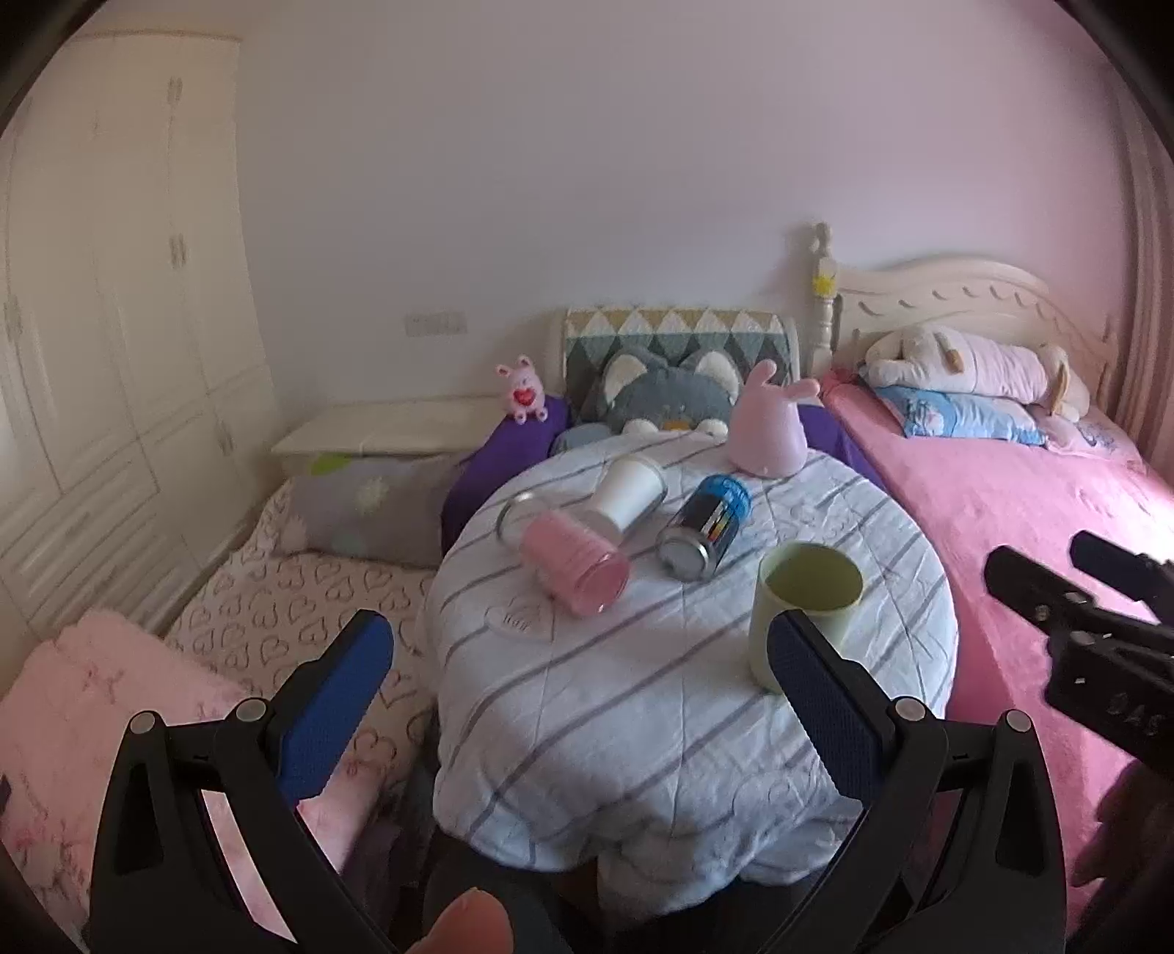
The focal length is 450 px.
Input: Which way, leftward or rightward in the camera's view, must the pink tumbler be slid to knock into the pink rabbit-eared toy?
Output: rightward
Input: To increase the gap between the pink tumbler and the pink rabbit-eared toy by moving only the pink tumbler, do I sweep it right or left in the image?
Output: left
